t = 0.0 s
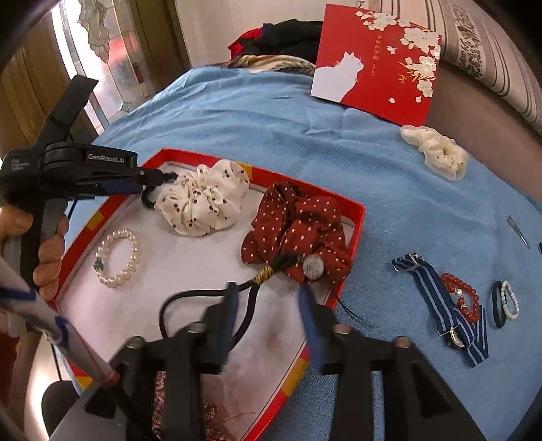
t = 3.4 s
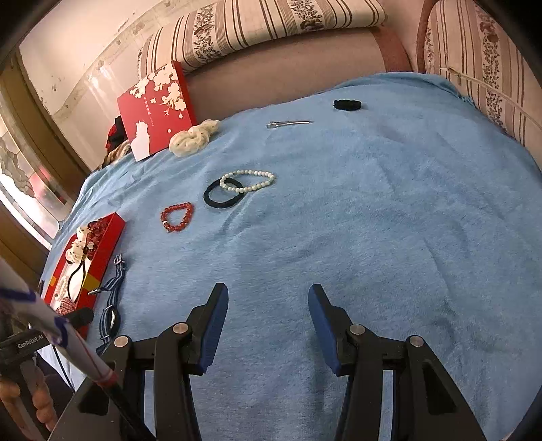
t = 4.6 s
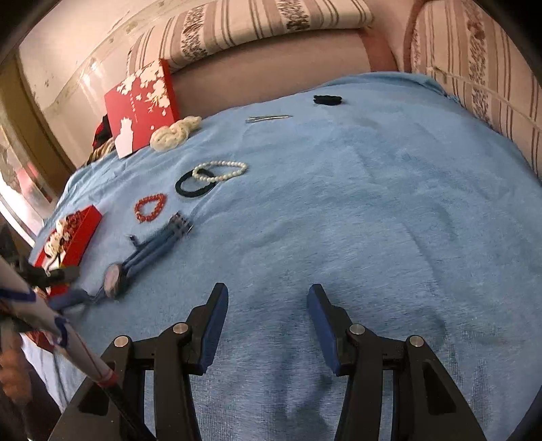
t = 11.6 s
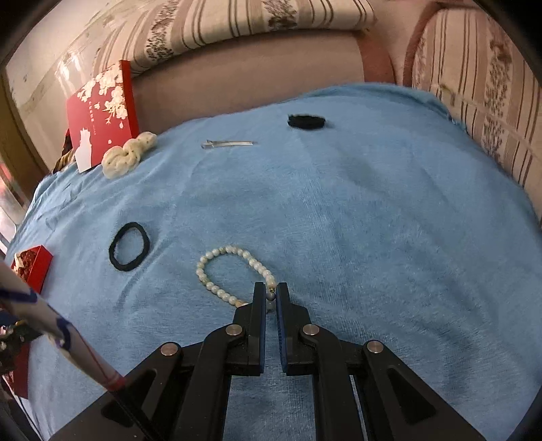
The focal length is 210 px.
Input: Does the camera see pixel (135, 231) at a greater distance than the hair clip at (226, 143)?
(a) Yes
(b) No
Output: (b) No
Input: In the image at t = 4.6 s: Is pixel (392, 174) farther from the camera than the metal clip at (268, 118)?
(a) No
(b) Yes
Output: (a) No
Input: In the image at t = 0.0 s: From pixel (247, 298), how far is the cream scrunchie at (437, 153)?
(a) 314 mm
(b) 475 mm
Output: (a) 314 mm
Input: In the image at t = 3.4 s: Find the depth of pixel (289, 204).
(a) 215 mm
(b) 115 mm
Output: (a) 215 mm
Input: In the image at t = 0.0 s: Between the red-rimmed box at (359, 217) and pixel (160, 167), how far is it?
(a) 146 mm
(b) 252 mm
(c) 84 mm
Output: (b) 252 mm
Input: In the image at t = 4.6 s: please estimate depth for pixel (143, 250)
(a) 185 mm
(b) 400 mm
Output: (a) 185 mm
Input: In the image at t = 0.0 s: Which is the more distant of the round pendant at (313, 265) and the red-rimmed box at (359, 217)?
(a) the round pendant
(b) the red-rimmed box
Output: (b) the red-rimmed box
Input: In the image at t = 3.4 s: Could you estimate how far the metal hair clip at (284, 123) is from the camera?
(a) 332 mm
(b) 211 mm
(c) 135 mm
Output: (a) 332 mm
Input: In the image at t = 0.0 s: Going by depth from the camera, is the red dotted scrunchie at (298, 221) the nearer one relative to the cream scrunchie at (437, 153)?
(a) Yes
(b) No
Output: (a) Yes
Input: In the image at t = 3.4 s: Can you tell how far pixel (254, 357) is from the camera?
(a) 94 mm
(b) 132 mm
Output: (b) 132 mm
